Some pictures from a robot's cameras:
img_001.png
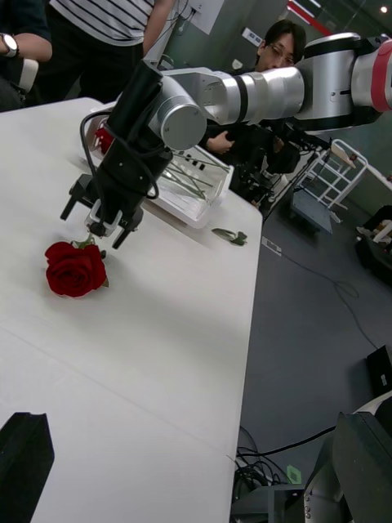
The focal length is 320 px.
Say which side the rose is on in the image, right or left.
left
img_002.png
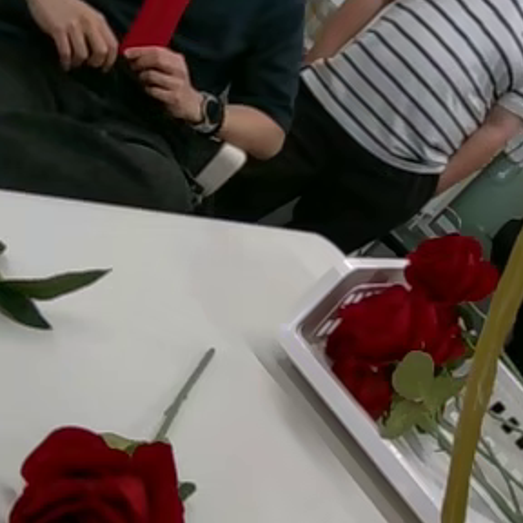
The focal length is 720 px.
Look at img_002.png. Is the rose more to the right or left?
right
